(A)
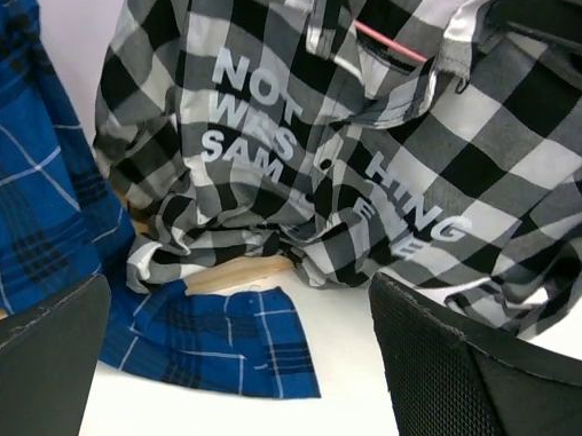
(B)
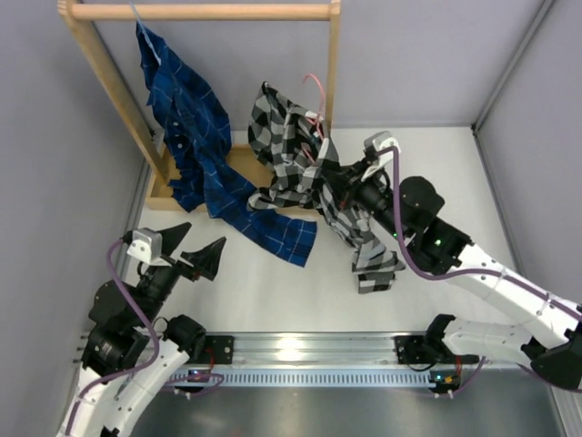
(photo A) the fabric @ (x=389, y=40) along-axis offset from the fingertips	23.3 centimeters
